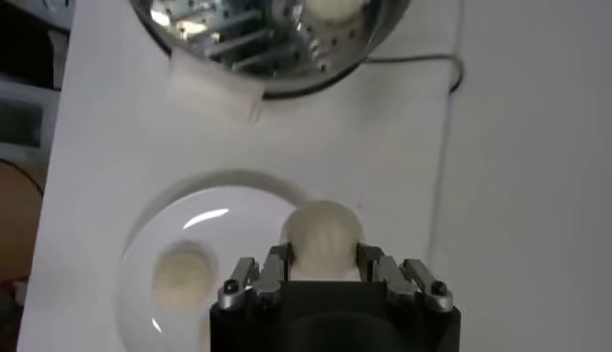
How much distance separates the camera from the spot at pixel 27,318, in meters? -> 0.428 m
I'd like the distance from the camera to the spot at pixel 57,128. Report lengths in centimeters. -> 43.5 cm
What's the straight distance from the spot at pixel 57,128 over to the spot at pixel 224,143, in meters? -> 0.227 m
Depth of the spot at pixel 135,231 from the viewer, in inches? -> 18.0 in
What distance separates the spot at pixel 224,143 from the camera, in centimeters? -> 48.3 cm
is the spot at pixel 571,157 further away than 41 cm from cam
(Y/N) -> Y
